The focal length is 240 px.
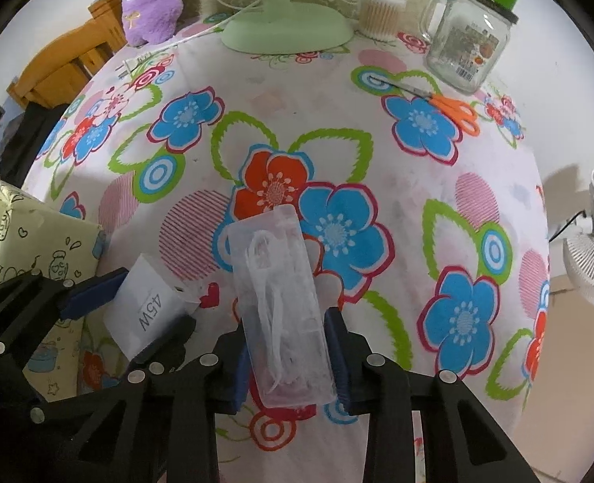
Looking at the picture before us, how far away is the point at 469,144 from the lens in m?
0.18

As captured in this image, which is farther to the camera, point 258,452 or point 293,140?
point 293,140

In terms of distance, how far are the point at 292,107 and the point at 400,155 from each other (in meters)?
0.10

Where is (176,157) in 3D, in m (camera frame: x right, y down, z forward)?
(-0.099, -0.070, 0.174)

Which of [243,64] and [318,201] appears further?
[243,64]

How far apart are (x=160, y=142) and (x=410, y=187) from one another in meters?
0.21

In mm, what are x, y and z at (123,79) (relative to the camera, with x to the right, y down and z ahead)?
(-250, -243, 226)

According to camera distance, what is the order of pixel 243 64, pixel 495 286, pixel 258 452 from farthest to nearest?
pixel 243 64, pixel 495 286, pixel 258 452

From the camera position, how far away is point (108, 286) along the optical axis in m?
0.11

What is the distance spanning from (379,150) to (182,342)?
0.621ft

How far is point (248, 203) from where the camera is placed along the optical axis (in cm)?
16.1

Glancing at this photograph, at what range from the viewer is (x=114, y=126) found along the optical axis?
0.637 ft

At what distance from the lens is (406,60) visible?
21.7 centimetres

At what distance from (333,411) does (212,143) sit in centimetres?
21.3

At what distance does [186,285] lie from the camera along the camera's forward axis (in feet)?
0.48

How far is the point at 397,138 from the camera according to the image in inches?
6.95

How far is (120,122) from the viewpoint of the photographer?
0.641 ft
